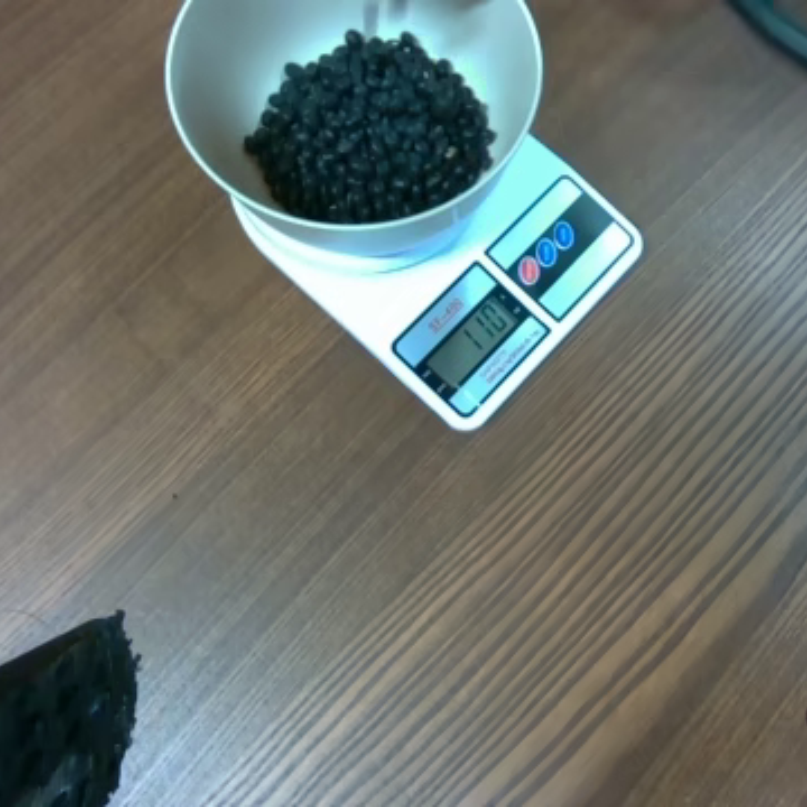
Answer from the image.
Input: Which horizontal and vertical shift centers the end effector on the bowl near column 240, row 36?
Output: left: 121 mm; up: 79 mm
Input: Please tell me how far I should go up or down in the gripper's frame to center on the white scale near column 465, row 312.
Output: down: 52 mm
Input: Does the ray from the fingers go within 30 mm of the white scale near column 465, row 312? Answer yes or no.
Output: no
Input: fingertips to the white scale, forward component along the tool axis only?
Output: 294 mm
